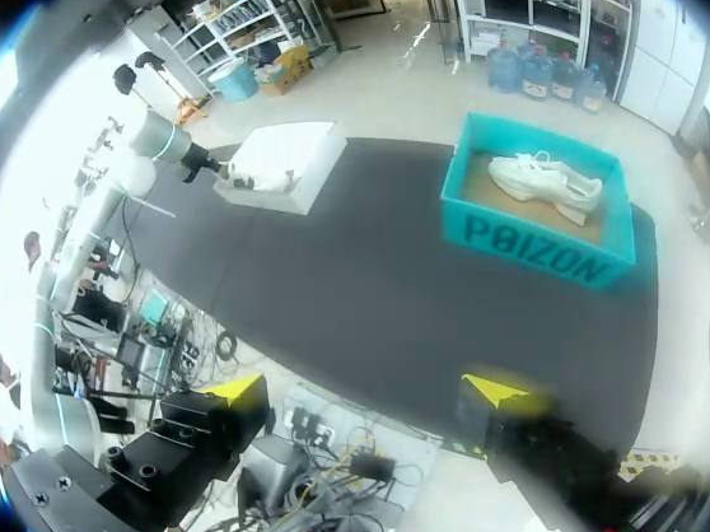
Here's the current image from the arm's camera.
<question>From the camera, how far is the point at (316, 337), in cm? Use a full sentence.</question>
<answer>The camera is separated from the point at (316, 337) by 59.6 centimetres.</answer>
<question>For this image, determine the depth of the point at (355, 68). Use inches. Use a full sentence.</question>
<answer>The point at (355, 68) has a depth from the camera of 97.4 inches.</answer>
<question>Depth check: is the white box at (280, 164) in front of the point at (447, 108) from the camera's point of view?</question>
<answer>Yes.</answer>
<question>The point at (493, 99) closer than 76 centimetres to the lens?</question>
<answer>No.</answer>
